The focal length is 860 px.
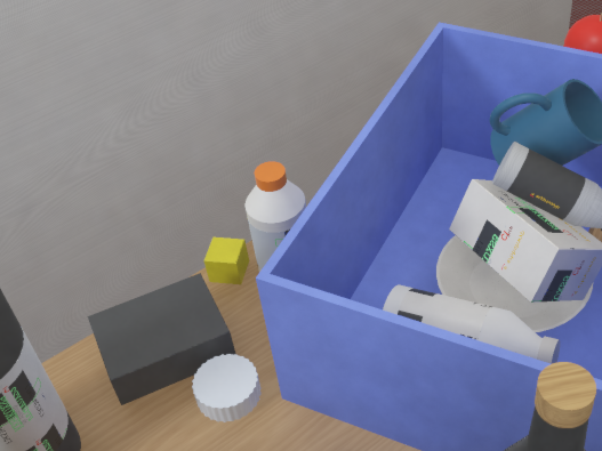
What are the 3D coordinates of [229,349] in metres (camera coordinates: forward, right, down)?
(0.839, -0.069, 0.120)

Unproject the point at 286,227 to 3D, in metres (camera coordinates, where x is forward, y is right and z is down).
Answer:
(0.855, -0.014, 0.002)

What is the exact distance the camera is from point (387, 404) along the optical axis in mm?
729

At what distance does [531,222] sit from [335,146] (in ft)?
2.515

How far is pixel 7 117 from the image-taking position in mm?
1119

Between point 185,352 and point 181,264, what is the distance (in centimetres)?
64.3

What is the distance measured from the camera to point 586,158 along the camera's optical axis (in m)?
0.945

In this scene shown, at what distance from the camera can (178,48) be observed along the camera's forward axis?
1.217 m

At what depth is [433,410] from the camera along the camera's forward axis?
2.301ft

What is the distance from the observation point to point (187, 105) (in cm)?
128.0

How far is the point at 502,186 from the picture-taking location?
2.662 ft

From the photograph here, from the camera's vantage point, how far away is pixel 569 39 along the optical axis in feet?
3.558

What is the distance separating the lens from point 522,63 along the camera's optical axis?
904 millimetres

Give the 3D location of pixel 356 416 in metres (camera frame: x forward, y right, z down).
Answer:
(0.767, 0.050, 0.170)
